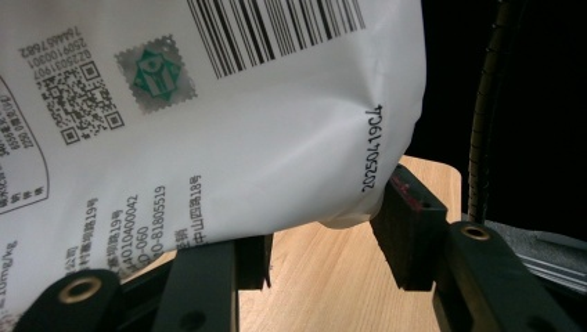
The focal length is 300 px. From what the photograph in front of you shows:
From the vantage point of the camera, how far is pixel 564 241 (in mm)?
1052

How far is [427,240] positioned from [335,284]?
16.8 centimetres

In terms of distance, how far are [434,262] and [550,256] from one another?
1305 mm

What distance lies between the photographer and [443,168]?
0.375 meters

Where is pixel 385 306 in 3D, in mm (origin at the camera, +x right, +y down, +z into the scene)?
(65, 99, 211)

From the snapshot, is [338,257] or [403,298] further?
[338,257]

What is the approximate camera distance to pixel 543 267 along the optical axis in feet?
3.233

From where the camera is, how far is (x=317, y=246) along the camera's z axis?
0.259m

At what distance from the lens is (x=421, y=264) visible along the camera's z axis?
7.6 centimetres

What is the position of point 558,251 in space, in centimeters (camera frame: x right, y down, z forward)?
(92.8, 29.7, 104.5)

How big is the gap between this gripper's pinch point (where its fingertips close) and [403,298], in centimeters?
15.2

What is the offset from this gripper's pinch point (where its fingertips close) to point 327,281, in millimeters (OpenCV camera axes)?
(16, 80, 114)

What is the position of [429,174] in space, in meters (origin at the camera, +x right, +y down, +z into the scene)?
(0.163, 0.010, 0.360)

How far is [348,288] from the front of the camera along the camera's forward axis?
223 millimetres

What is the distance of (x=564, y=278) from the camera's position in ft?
3.118

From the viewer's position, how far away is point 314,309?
0.681 ft

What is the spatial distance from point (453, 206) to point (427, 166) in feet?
0.261

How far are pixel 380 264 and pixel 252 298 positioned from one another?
0.342 feet

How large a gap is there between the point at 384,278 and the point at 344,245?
0.142 feet

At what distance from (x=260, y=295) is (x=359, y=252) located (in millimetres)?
90

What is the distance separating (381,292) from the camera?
0.220 metres
